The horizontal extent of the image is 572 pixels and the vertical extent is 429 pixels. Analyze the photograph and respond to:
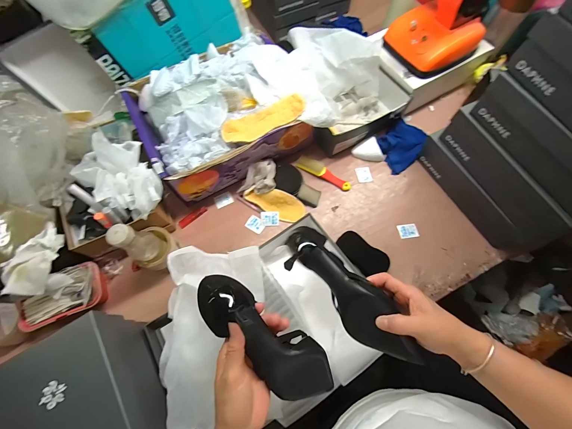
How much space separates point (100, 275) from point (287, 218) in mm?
444

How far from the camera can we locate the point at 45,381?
0.390m

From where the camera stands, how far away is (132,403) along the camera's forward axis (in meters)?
0.403

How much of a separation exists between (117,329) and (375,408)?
442 millimetres

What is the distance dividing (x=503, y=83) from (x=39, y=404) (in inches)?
35.14

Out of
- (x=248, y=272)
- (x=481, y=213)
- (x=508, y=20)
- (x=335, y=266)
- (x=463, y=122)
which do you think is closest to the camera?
(x=335, y=266)

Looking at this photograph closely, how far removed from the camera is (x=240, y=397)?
0.291 metres

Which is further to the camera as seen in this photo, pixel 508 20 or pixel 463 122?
pixel 508 20

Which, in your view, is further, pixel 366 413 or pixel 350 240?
pixel 350 240

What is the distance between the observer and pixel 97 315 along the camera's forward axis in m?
0.444

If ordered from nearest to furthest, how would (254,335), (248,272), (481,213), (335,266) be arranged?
(254,335), (335,266), (248,272), (481,213)

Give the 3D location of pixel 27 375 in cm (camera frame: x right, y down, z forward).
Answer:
(-37.7, 23.4, 39.1)

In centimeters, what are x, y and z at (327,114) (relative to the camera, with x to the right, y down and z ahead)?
(9.5, -23.0, 61.5)

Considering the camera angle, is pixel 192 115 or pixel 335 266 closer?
pixel 335 266

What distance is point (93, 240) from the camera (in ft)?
1.955

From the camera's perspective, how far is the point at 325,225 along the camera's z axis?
67.8 centimetres

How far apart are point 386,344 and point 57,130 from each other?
71.7cm

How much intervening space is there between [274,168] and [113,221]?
1.236 feet

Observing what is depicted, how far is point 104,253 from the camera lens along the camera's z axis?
616 mm

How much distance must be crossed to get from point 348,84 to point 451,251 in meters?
0.532

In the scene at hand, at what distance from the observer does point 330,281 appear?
398mm

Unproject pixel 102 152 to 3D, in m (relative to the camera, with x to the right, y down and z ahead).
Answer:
(-0.378, -0.127, 0.554)

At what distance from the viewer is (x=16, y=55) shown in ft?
1.845
